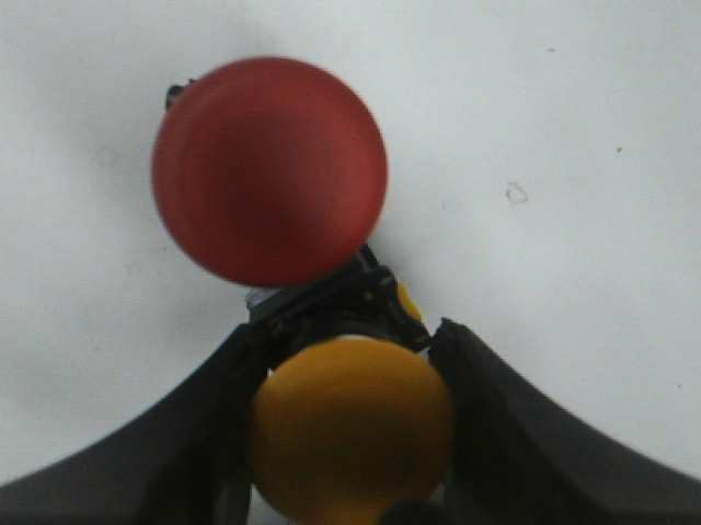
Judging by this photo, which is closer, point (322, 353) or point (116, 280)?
point (322, 353)

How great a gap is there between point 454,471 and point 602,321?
0.407 ft

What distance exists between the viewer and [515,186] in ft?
0.60

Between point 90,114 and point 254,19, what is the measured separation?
5.1 cm

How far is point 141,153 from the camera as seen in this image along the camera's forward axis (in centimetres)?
15.0

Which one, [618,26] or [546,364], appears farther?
[546,364]

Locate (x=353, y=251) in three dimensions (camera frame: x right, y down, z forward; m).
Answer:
(0.000, 0.002, 0.093)

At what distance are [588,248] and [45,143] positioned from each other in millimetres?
177

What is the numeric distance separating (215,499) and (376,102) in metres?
0.12

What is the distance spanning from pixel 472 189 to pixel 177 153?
0.12 metres

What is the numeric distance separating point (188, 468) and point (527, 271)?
147 millimetres

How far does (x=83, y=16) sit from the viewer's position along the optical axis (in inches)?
5.47

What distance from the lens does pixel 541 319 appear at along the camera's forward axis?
0.648ft

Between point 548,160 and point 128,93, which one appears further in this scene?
point 548,160

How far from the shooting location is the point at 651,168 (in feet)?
0.63

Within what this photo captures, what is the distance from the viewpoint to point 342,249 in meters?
0.09

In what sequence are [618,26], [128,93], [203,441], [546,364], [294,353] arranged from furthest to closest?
[546,364]
[618,26]
[128,93]
[294,353]
[203,441]

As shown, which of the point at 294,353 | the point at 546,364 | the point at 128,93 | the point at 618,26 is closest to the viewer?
the point at 294,353

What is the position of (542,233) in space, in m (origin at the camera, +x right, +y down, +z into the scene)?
(0.067, -0.002, 0.189)

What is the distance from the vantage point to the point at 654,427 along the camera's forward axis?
224mm

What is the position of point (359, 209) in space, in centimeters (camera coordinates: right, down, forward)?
(0.1, -0.5, 8.9)

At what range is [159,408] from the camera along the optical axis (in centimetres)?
8.5

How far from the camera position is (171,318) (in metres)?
0.16
